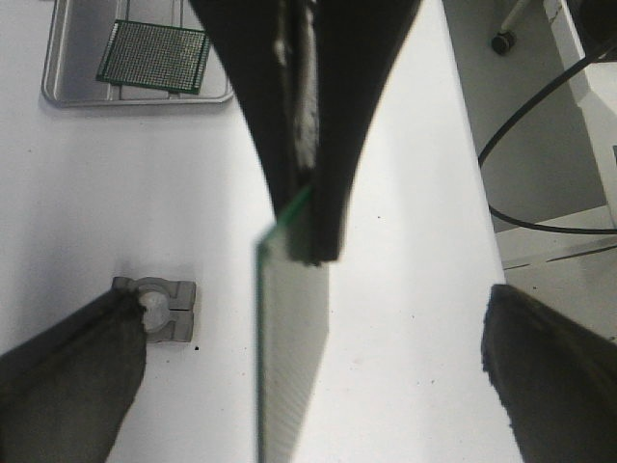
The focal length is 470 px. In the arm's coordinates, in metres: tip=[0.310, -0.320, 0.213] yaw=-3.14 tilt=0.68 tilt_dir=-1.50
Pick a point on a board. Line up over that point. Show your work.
Board: at (288, 357)
Going straight down, the gripper lands at: (307, 347)
Error right in the image ≈ -0.004 m
Error up in the image ≈ -0.003 m
Image right, in the arm's axes = (cos(yaw), sin(yaw)) = (cos(-3.14), sin(-3.14)) = (-1.000, -0.002)
Image up, in the arm's axes = (-sin(yaw), cos(yaw)) = (0.002, -1.000)
Move = error right · image right + error up · image up = -0.004 · (-1.000, -0.002) + (-0.003) · (0.002, -1.000) = (0.004, 0.003) m
New position = tip + move = (0.310, -0.320) + (0.004, 0.003) = (0.314, -0.317) m
Length of the move = √(0.004² + 0.003²) = 0.005 m
Already lined up (within 0.02 m)? 0.005 < 0.02, so yes
